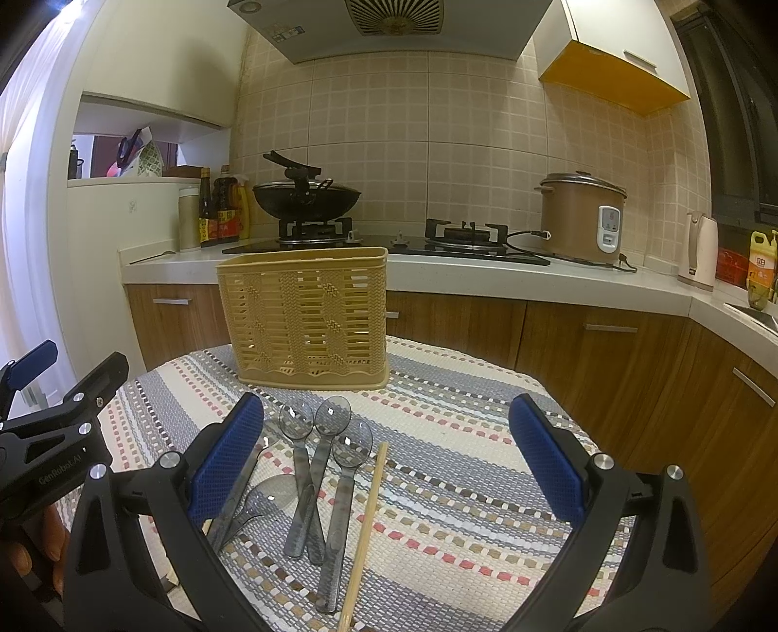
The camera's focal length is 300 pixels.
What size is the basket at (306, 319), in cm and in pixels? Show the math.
True span ≈ 16.2 cm
Edges: (301, 250), (303, 389)
Span in pixels = √((303 - 301)² + (389 - 250)²) = 139 px
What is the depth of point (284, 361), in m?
0.313
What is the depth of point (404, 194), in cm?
99.6
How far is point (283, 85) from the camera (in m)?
0.889
